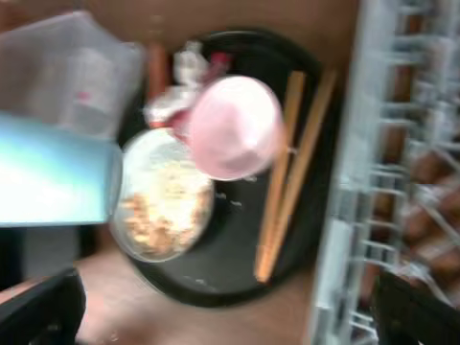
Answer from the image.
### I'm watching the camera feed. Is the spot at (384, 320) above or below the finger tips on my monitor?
below

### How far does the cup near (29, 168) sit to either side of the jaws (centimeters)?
left: 13.4 centimeters

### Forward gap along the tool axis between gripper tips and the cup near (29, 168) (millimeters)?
121 millimeters

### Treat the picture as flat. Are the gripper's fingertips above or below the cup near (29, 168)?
below

